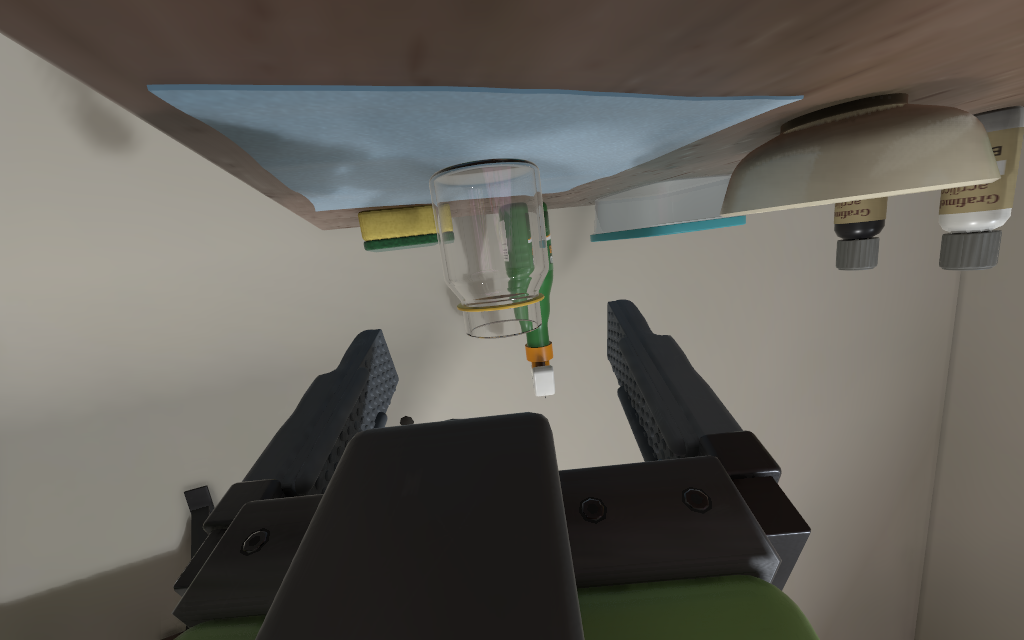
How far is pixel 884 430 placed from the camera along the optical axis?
102.1 cm

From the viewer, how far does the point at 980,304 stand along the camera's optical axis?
101.7cm

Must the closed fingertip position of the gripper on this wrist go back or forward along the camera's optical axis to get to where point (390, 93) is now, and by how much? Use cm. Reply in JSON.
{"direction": "back", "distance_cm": 6.7}

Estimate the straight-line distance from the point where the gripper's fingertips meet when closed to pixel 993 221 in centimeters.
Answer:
31.2

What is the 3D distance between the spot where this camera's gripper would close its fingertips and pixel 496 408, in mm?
449

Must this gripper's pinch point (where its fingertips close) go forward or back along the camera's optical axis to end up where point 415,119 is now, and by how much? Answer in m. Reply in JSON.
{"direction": "back", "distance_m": 0.046}

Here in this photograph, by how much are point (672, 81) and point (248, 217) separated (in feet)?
1.609

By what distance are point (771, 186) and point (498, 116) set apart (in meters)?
0.130

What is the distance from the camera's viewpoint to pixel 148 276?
409 millimetres

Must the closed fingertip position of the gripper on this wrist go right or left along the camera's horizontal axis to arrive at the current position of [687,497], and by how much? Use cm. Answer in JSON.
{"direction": "right", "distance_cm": 3.7}

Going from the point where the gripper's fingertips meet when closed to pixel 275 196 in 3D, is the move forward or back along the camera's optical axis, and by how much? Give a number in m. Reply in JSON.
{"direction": "forward", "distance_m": 0.043}

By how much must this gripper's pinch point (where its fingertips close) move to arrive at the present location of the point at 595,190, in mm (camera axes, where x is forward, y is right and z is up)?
(197, 88, 137)

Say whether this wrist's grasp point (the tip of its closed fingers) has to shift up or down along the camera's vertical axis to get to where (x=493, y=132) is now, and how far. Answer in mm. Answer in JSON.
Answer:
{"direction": "up", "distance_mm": 79}

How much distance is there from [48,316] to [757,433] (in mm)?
1174

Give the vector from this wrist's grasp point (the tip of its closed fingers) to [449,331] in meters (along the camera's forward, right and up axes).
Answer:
(0.382, -0.087, -0.007)

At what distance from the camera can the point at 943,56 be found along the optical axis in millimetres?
117

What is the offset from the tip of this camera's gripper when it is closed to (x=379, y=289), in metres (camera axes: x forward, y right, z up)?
(0.339, -0.176, 0.052)

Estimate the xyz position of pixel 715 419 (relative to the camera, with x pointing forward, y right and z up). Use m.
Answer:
(0.088, 0.050, -0.024)

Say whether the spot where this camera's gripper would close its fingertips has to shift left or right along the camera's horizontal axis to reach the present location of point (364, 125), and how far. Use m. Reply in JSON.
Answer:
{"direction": "left", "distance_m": 0.039}

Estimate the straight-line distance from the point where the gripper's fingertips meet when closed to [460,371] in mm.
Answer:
410
